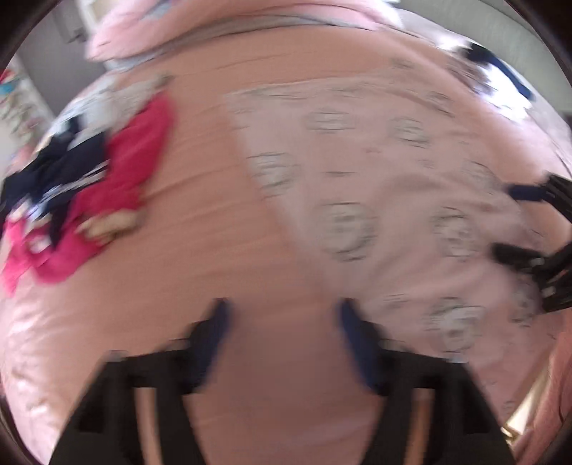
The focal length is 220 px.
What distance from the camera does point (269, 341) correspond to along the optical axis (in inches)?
4.26

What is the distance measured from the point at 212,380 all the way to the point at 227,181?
0.131m

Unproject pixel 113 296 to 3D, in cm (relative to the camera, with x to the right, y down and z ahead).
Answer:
(-12.4, 3.8, 12.2)

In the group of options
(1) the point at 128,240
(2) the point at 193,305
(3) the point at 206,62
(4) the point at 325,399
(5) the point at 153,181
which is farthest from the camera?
(3) the point at 206,62

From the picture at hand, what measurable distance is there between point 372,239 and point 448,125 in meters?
0.170

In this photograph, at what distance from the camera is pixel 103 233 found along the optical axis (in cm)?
12.9

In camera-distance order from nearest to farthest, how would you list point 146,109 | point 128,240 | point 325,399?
point 325,399 < point 128,240 < point 146,109

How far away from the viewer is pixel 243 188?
149mm

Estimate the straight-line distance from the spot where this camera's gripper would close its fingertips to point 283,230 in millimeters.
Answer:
43

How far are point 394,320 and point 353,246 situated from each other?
0.154ft

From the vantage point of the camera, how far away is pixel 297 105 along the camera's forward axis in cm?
17.1

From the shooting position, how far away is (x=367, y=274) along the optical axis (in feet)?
0.367

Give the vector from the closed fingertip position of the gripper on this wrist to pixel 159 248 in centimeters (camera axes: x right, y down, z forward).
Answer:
(-8.5, -3.2, 0.5)

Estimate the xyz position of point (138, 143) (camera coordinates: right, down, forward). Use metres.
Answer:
(-0.147, -0.103, 0.171)

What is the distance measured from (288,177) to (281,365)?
0.372ft

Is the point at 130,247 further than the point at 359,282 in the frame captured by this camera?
Yes

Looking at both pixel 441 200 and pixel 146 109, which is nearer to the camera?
pixel 441 200

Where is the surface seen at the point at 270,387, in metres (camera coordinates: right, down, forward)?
(-0.006, 0.075, 0.097)

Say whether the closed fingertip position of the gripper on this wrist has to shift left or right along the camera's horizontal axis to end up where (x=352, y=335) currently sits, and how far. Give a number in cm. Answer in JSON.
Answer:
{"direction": "right", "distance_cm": 3.0}

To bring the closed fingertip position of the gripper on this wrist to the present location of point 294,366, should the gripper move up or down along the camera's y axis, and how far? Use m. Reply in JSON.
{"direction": "down", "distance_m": 0.028}

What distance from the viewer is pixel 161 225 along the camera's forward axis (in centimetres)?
14.3

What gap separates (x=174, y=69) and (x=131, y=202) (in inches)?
14.74

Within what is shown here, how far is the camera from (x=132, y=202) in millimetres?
143

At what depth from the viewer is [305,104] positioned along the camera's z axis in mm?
172

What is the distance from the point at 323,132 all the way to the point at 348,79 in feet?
0.456

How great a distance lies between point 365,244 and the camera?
11.9 cm
